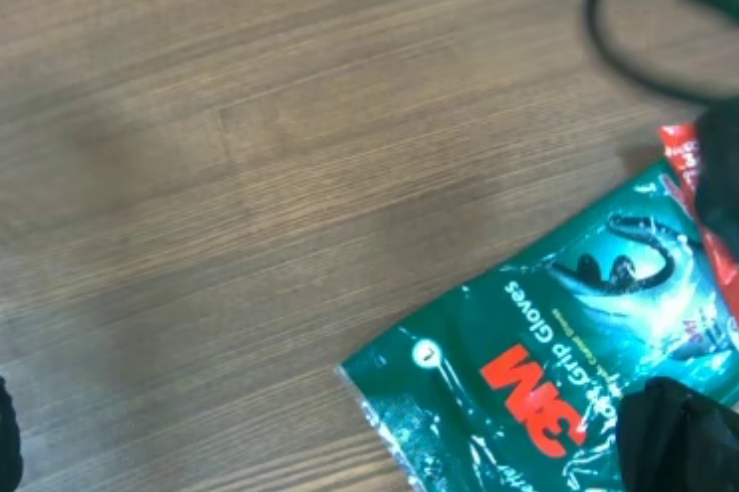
1. Seen from the wrist camera, if the green foil pouch were carried over to a box held by the gripper, which way would the green foil pouch move, right or left?
Left
2. If I nudge the green foil pouch horizontally to increase its separation from the gripper, does it move left or right?
Right
